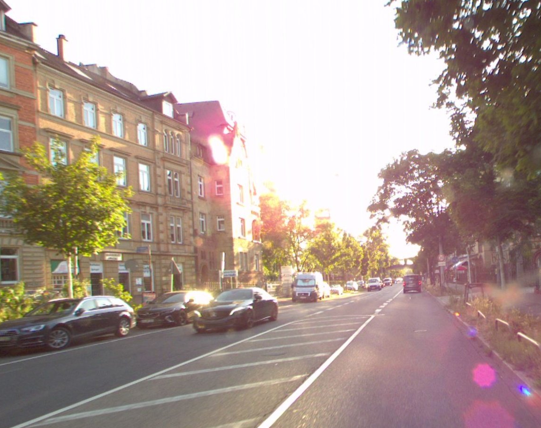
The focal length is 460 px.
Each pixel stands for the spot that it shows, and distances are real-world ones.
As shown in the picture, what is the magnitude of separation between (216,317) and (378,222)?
2646 cm

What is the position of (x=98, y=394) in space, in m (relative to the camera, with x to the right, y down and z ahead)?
(-2.41, 2.64, 7.34)

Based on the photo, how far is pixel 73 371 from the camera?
977cm

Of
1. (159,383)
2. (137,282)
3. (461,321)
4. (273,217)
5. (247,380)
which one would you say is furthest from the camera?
(273,217)

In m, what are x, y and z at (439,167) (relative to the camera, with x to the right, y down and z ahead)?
(4.37, -1.25, 11.35)

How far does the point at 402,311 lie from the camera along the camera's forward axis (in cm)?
1931

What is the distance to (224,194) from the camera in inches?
1915

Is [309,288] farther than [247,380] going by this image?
Yes

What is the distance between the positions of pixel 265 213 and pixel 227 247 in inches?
769

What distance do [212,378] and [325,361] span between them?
2.04 meters

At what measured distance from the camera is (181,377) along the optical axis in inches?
313

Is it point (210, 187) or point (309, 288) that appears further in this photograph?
point (210, 187)

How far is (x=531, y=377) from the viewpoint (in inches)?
204

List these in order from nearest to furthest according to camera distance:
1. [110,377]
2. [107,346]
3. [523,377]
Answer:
1. [523,377]
2. [110,377]
3. [107,346]

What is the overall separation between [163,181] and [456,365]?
37416 mm

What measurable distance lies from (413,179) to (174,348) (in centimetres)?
2612

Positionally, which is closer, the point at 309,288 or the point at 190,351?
the point at 190,351

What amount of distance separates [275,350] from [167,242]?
32.2 metres

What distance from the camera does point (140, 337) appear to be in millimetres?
16499

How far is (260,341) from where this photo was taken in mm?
11902

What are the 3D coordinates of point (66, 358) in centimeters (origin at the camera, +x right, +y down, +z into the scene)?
(-474, 353, 1252)

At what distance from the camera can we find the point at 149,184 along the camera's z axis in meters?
41.1

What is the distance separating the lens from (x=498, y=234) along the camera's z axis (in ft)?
30.4
